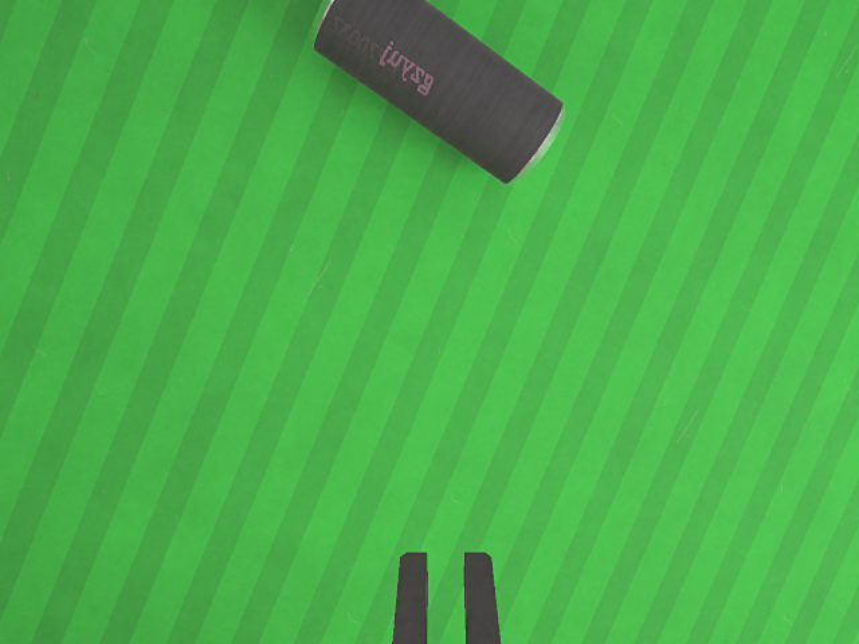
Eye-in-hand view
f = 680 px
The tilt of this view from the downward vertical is 11°.
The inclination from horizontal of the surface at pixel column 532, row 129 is 5°.
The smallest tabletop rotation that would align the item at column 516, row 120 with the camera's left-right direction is 33°.
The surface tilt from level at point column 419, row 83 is 36°.
